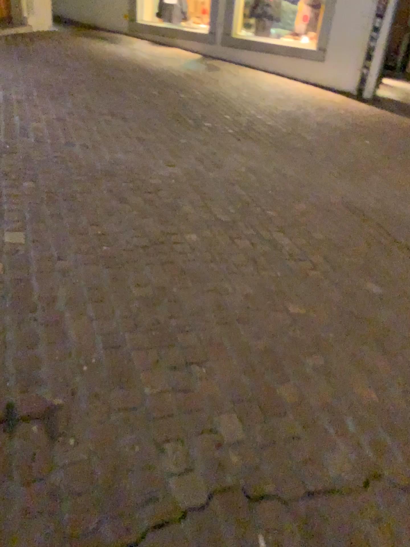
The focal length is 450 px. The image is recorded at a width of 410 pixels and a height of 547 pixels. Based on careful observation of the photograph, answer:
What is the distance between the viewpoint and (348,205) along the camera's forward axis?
145 inches

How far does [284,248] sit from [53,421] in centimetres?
178

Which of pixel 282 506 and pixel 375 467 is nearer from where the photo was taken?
pixel 282 506

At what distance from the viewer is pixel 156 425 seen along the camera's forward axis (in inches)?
59.1

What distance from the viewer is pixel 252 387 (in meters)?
1.75

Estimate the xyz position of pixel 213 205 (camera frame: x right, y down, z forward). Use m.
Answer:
(0.06, -0.43, 3.11)

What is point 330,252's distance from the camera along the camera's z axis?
9.43 feet

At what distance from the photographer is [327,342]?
6.85ft

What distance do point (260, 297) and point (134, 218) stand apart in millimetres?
937

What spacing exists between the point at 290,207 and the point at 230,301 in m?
1.42

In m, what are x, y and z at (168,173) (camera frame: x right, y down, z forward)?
(-0.27, -0.72, 3.43)

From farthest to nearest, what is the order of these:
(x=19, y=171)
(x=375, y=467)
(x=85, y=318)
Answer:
(x=19, y=171)
(x=85, y=318)
(x=375, y=467)

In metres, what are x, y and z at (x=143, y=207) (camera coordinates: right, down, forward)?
(-0.39, -0.38, 2.85)

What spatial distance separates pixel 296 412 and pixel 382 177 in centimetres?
354

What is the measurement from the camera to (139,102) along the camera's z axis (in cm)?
499

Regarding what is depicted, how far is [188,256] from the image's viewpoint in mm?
2463

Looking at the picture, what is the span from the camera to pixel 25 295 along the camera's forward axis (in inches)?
75.0

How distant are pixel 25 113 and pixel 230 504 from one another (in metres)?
3.69

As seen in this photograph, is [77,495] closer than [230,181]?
Yes

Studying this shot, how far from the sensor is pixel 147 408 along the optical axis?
156 cm

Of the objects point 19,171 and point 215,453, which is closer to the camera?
point 215,453

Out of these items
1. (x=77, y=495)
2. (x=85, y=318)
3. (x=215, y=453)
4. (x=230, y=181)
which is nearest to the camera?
(x=77, y=495)

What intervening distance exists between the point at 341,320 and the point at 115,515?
145 cm
